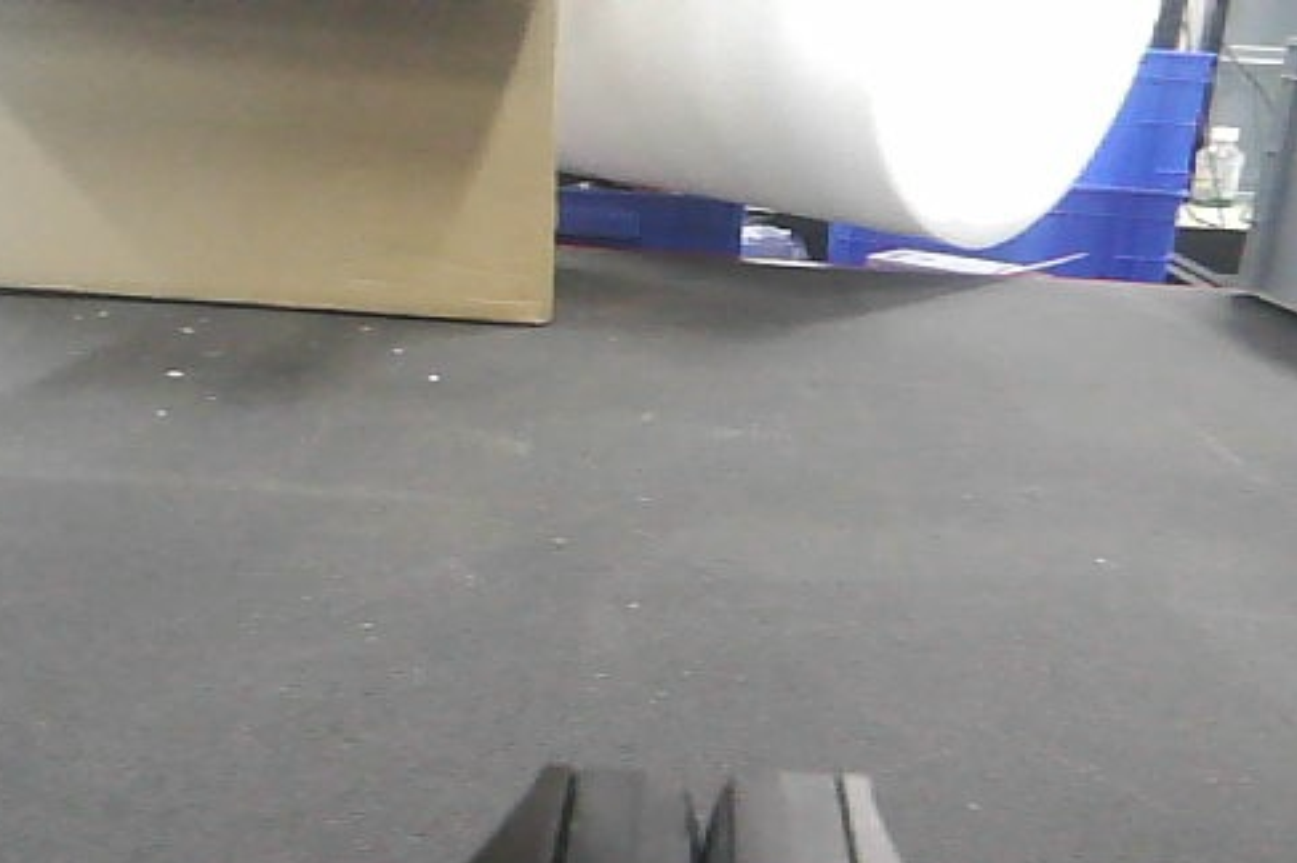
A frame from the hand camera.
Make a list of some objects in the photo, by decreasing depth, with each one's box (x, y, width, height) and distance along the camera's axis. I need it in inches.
- blue plastic crate: [828, 186, 354, 96], 58.9 in
- blue plastic crate: [1079, 51, 135, 143], 57.4 in
- blue plastic crate: [557, 186, 189, 70], 50.1 in
- white paper roll: [559, 0, 600, 248], 41.0 in

